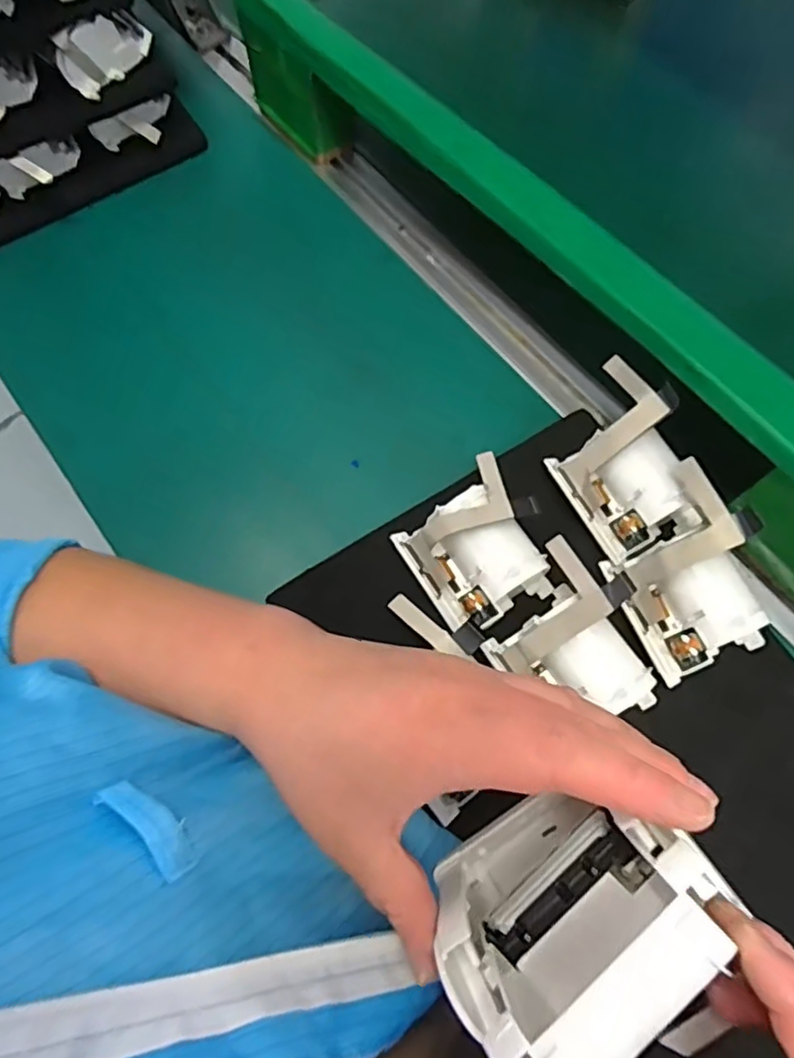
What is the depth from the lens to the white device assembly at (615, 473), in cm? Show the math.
Edges: (604, 368), (704, 518)
Actual size parallel to the image plane ≈ 10.9 cm
Apparent size = √((704 - 604)² + (518 - 368)²) = 180 px
Focal length ≈ 630 px
Depth = focal length · actual size / apparent size = 630 · 10.9 / 180 = 38.1 cm
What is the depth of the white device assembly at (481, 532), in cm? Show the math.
Edges: (476, 456), (551, 594)
Actual size parallel to the image plane ≈ 9.3 cm
Apparent size = √((551 - 476)² + (594 - 456)²) = 157 px
Depth = focal length · actual size / apparent size = 630 · 9.3 / 157 = 37.3 cm
